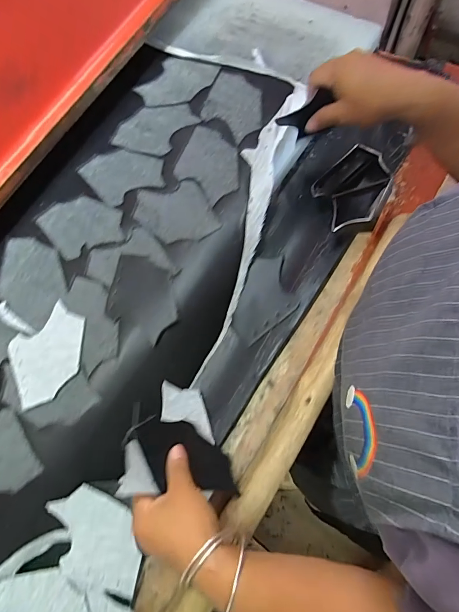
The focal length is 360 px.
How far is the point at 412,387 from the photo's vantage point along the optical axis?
0.751 feet

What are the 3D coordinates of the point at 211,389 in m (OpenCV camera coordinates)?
(-0.024, 0.114, 0.495)

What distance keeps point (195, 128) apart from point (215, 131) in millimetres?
34

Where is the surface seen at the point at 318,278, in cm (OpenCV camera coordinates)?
(12.6, -3.8, 51.0)

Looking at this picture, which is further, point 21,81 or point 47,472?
point 21,81

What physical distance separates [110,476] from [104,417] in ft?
0.244

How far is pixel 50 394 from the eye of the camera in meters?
0.485

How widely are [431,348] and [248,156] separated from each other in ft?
1.419

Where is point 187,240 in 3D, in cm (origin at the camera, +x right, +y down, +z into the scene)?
(-6.3, -9.7, 53.7)

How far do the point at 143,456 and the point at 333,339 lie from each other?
0.855ft

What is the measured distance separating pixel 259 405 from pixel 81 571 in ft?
0.962

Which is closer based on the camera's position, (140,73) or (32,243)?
(32,243)

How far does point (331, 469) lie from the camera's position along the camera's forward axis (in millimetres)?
499

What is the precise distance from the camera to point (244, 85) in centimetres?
60.5

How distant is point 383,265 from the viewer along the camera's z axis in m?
0.309

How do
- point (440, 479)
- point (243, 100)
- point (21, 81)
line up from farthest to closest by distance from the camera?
point (243, 100), point (21, 81), point (440, 479)

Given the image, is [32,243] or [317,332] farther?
[32,243]

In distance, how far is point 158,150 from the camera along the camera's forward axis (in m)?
0.587

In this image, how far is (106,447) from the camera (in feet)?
1.536

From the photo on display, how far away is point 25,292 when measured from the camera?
534mm

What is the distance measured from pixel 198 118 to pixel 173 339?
14.45 inches

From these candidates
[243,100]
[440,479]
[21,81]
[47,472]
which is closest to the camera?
[440,479]

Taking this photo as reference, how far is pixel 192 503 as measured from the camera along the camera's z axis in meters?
0.361
